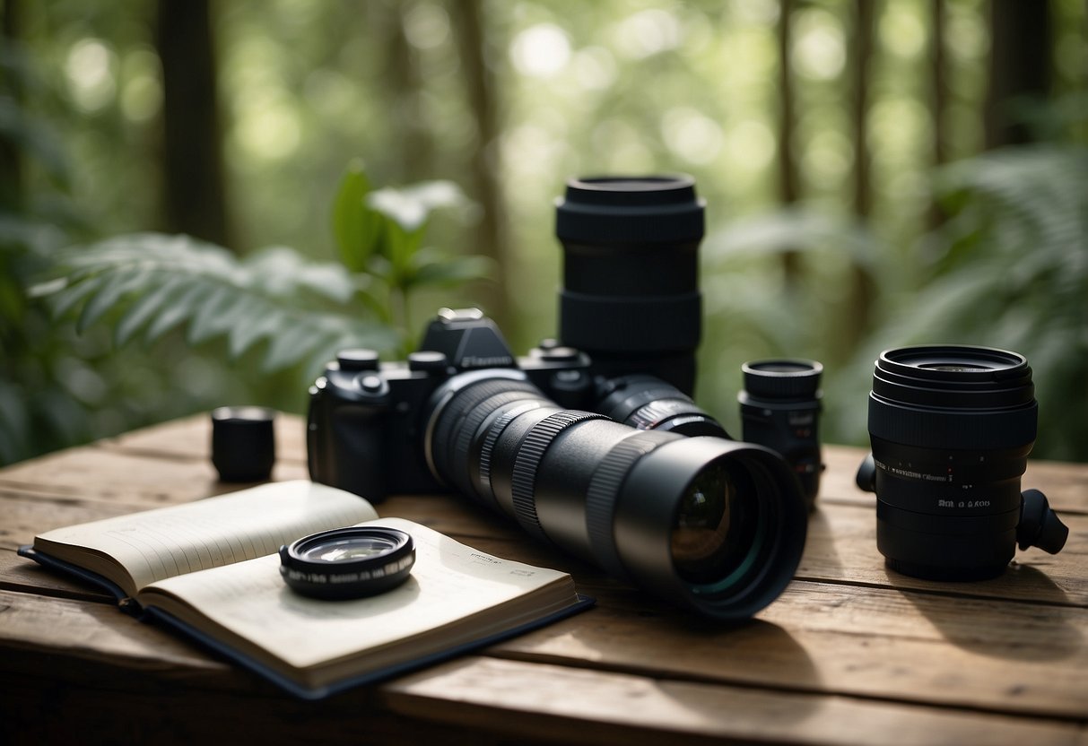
* **width of the small compact lens at pixel (x=953, y=463) in scene:** 8 cm.
* **the large telephoto lens at pixel (x=623, y=493) depth estimate:** 63 cm.
